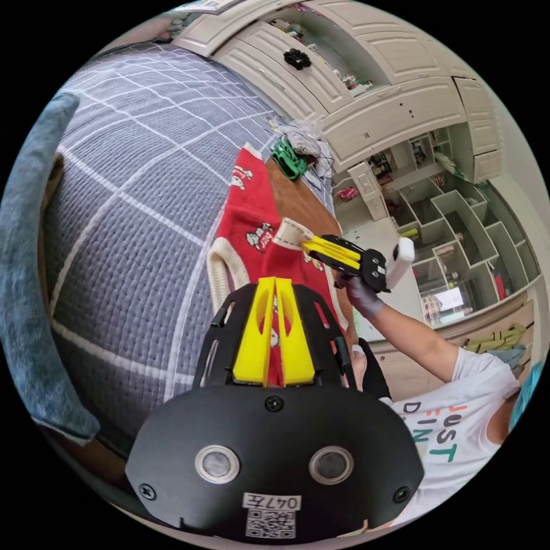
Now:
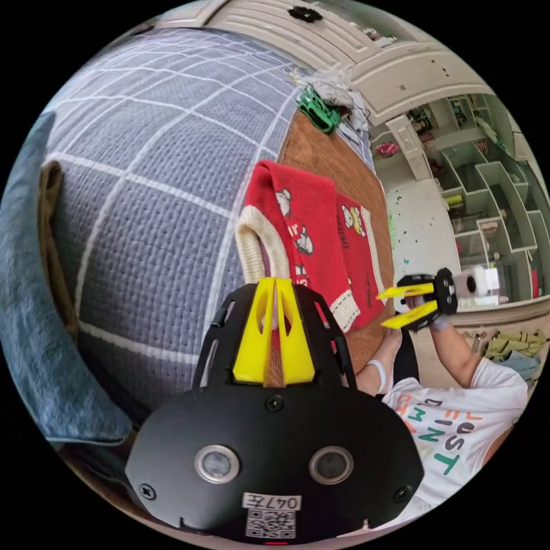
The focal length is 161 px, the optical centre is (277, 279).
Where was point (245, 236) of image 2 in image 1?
[215, 263]
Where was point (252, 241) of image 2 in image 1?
[221, 268]
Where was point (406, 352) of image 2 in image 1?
[374, 374]
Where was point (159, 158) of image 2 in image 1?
[149, 184]
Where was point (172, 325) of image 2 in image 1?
[143, 338]
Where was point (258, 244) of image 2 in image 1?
[225, 271]
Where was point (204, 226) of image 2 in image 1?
[180, 250]
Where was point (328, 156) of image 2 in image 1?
[292, 200]
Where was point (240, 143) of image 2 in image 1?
[218, 184]
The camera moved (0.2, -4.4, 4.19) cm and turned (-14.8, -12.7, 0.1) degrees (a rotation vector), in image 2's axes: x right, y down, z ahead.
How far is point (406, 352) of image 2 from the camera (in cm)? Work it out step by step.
Same point in image 1: (374, 374)
Lens distortion: too large to triangulate
Depth ~ 69.5 cm
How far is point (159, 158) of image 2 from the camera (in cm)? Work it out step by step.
Same point in image 1: (149, 184)
Lens distortion: too large to triangulate
Depth ~ 25.1 cm
